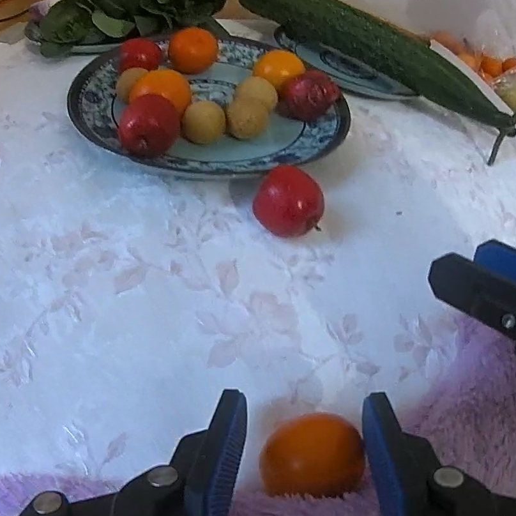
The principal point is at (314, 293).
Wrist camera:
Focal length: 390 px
Q: how far is the red apple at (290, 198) from the camera along each axis (x right, y forward, z up)? give three numbers in centimeters.
A: [-0.4, 16.4, 4.4]
